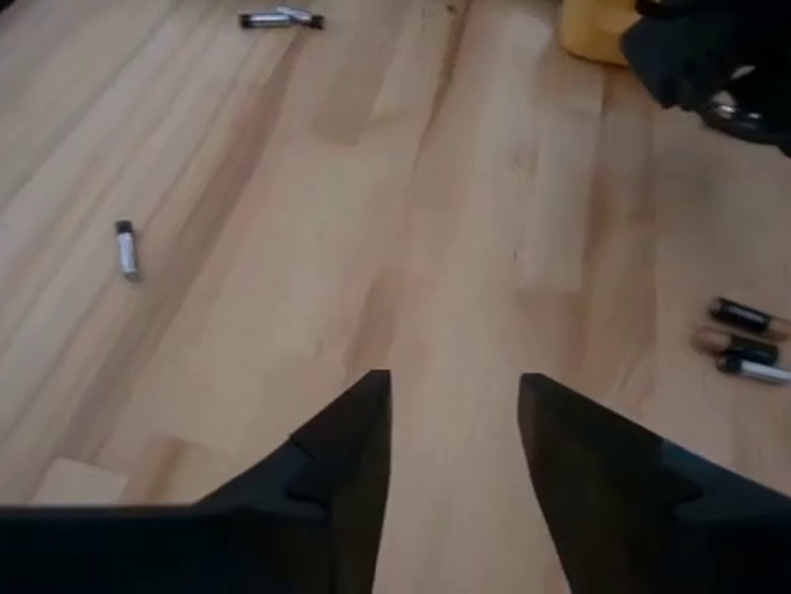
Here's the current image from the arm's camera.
The TCP must translate sideways to align with the copper-topped battery near [729, 312], by 20 cm right.
Measured along the approach axis, the fingertips are short of the copper-topped battery near [729, 312] by 23 cm.
